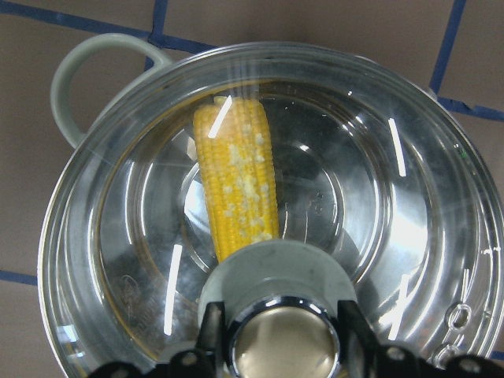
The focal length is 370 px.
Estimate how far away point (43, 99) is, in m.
0.307
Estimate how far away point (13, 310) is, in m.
0.352
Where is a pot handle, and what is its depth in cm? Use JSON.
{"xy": [72, 62], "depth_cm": 18.9}
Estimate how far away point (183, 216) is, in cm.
29.3
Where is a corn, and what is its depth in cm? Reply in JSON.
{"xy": [231, 129], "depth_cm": 22.6}
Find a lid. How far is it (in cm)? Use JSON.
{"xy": [382, 184], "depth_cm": 26.6}
